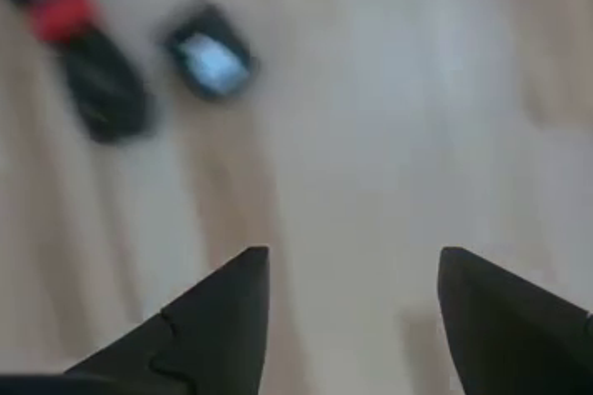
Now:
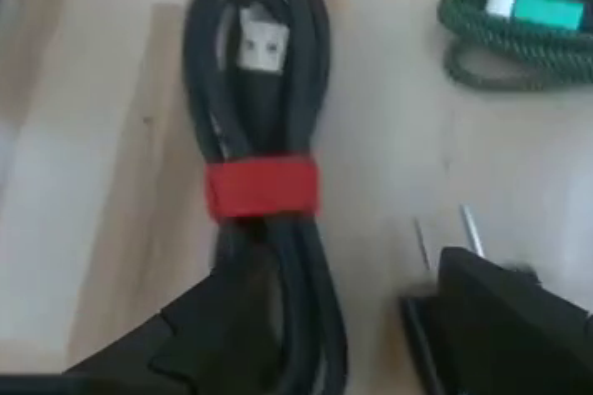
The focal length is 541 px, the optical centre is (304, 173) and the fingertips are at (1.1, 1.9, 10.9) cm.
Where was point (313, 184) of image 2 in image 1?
[89, 0]
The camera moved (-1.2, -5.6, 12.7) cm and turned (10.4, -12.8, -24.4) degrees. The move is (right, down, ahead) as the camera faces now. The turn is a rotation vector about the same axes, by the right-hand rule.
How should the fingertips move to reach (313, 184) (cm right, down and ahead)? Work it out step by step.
In image 1: (89, 0)
Lens distortion: small
With the camera's turn undone = (89, 0) rotated by (-10.4, 12.8, 24.4) degrees = (284, 65)
Parallax in y = 65 - 184 = -119 px
Pixels from centre = 65 - 173 = -108 px
Depth = (focal length · move down - pixels from centre · move ahead) / parallax = (541 · (-5.6) - (-108) · 12.7) / (-119) = (-3029.6 - (-1371.6)) / (-119) = -1658 / (-119) = 13.9 cm
Right of the camera = (x - centre x) · depth / focal length = (313 - 304) · 13.9 / 541 = 0.2 cm
Down from the camera = (y - centre y) · depth / focal length = (184 - 173) · 13.9 / 541 = 0.3 cm
Offset = (right, down, depth) - fingertips = (0.2, 0.3, 13.9) - (1.1, 1.9, 10.9) = (-0.9, -1.6, 3.0) cm
Would the fingertips close on that exact spot? no
